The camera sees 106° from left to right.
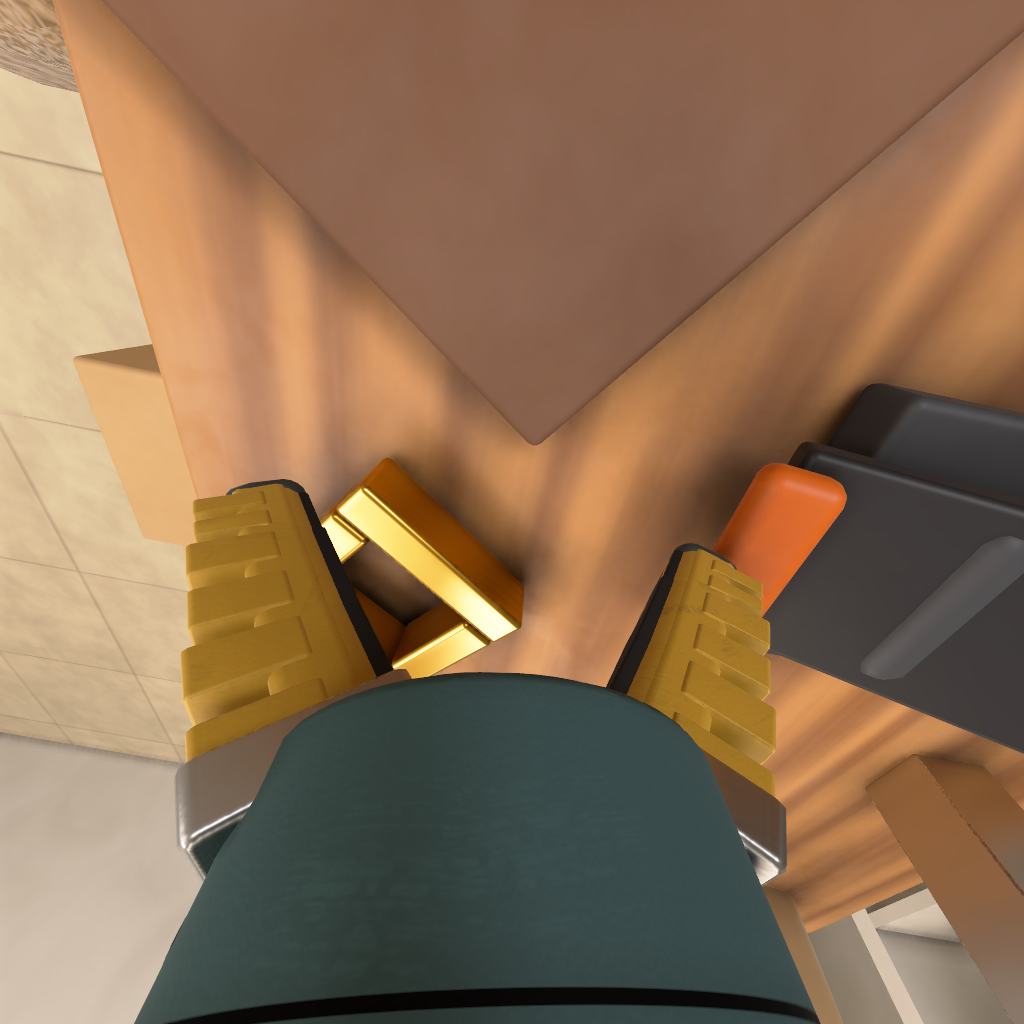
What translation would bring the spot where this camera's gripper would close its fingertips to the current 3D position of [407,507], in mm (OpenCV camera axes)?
(-37, -16, 38)

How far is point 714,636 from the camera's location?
0.081 meters

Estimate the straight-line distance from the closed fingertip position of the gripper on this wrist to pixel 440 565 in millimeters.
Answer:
48

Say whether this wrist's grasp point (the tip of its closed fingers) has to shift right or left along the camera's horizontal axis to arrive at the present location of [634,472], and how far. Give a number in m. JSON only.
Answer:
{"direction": "right", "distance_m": 0.058}

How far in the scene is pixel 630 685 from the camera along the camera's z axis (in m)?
0.070

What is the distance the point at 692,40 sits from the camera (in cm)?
8.5

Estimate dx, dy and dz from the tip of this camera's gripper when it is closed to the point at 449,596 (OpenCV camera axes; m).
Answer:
(-0.022, 0.023, 0.050)

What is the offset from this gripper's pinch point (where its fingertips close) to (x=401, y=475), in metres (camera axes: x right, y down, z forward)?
(-0.042, -0.030, 0.047)

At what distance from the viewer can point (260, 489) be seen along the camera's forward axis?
0.312ft

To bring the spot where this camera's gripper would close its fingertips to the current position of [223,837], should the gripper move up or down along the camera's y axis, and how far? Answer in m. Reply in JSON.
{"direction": "down", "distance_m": 0.021}

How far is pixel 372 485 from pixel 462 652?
0.305ft

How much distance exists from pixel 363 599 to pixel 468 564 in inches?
3.07

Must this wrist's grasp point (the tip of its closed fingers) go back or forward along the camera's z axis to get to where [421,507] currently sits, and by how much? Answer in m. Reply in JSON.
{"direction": "forward", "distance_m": 0.046}

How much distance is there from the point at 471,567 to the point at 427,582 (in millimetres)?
20

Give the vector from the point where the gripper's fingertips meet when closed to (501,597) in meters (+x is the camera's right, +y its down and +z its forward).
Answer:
(0.001, 0.025, 0.057)

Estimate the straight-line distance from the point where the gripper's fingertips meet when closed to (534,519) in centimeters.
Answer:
6.4

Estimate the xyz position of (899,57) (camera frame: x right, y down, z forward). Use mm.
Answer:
(85, -100, 84)

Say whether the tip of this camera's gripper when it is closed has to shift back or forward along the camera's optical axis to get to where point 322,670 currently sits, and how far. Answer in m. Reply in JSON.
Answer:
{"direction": "back", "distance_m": 0.059}

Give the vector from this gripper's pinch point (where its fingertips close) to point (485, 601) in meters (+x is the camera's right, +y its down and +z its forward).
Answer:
(-0.006, 0.025, 0.050)

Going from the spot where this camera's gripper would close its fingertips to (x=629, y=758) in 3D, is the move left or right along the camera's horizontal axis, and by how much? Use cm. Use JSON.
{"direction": "right", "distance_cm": 1.8}
